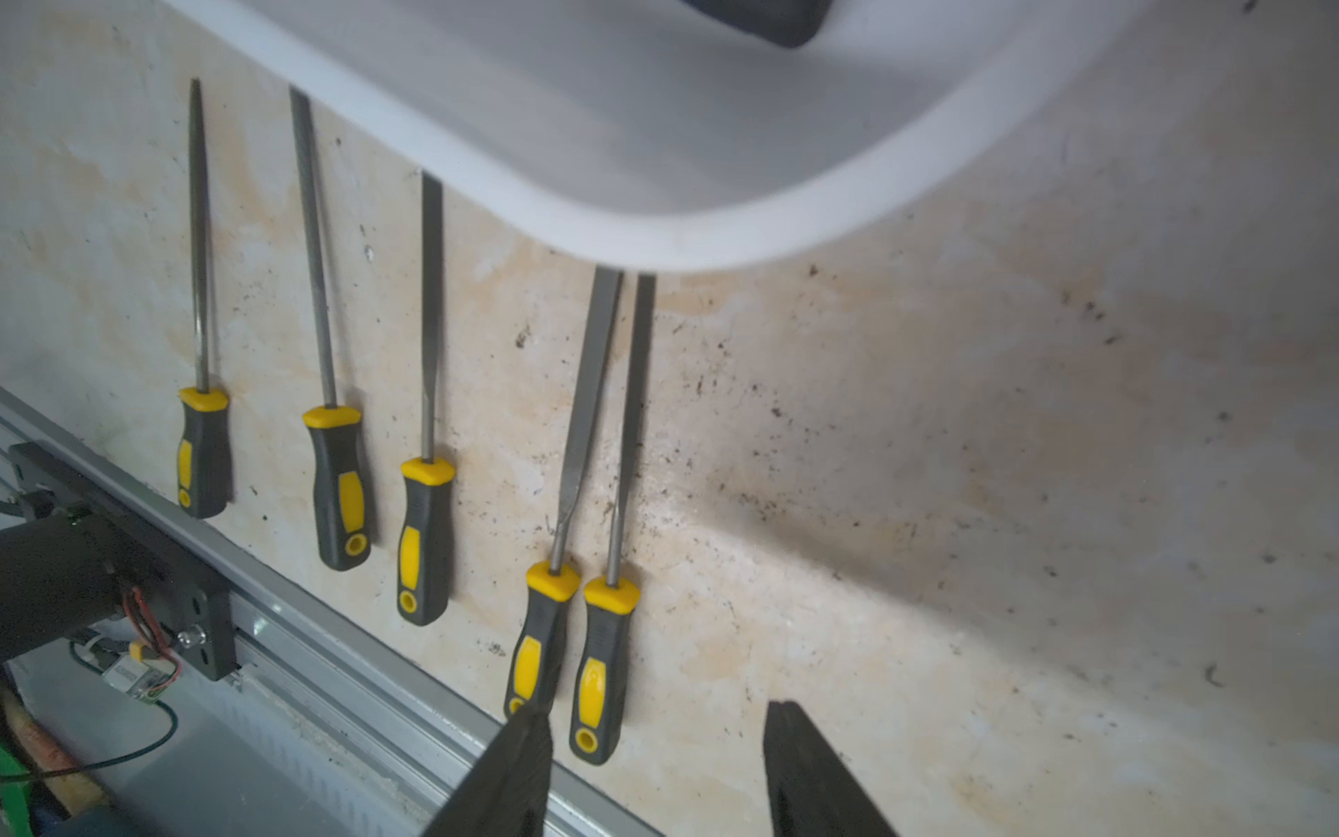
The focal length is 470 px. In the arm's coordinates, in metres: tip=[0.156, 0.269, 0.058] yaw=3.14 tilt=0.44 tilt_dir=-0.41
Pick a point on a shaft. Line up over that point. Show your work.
Shaft: at (304, 141)
Going straight down, the gripper lands at: (726, 580)
Gap right in the image ≈ -0.145 m
Gap up in the image ≈ 0.117 m
Image right, in the arm's axes = (cos(yaw), sin(yaw)) = (cos(3.14), sin(3.14)) = (-1.000, 0.002)
Image up, in the arm's axes = (-sin(yaw), cos(yaw)) = (-0.002, -1.000)
Move = gap right × image right + gap up × image up = -0.145 × (-1.000, 0.002) + 0.117 × (-0.002, -1.000) = (0.145, -0.117) m
Goal = tip + move = (0.156, 0.269) + (0.145, -0.117) = (0.301, 0.152) m
Distance to move = √(0.145² + (-0.117)²) = 0.186 m
Already lined up (within 0.02 m)? 0.186 ≥ 0.02, so no
